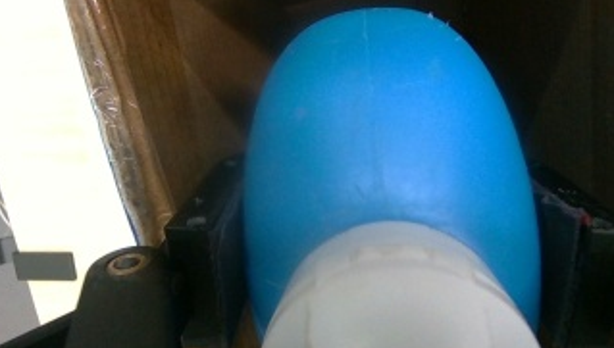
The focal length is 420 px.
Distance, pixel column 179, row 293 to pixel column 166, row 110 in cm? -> 6.1
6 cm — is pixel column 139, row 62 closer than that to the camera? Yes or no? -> No.
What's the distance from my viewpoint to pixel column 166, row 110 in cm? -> 11.6
